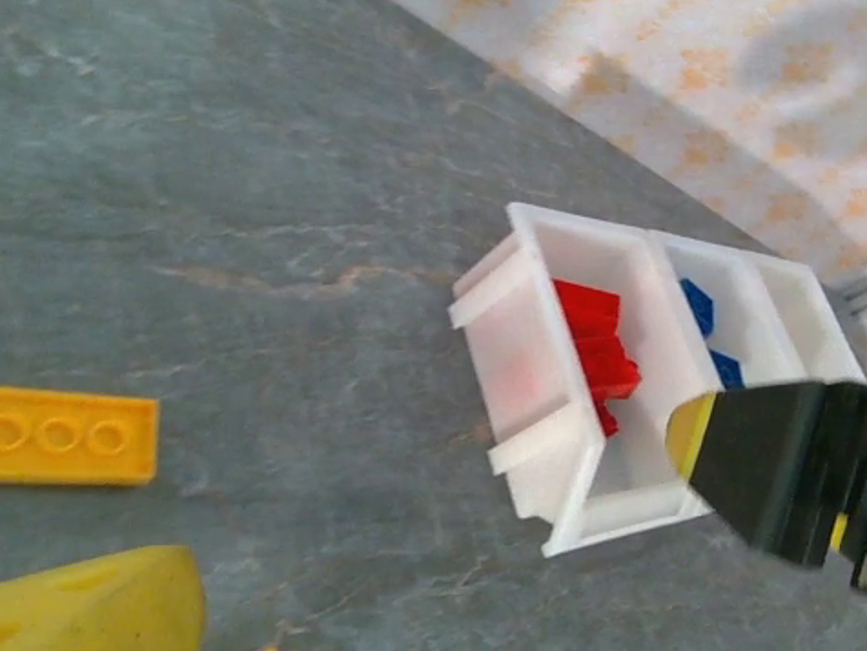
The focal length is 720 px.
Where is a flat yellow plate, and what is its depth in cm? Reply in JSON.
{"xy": [57, 433], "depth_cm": 25.8}
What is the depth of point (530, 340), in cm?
38.3
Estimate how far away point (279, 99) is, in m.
0.425
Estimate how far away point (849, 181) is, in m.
0.787
